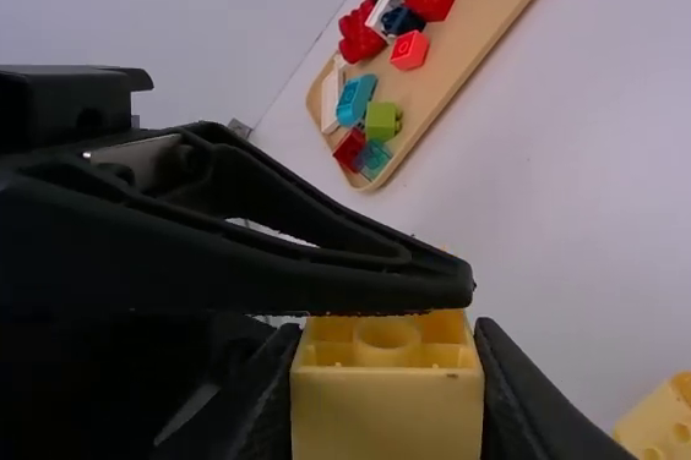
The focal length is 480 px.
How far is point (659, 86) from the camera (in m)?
0.299
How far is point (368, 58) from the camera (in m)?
0.590
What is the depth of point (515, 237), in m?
0.332
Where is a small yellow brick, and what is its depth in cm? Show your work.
Location: (385, 411)
Edges: (290, 384), (483, 384)
Apparent size = 483 − 290 = 193 px
Physical size ≈ 3.0 cm
Depth = focal length × physical size / apparent size = 480 × 3.0 / 193 = 7.5 cm
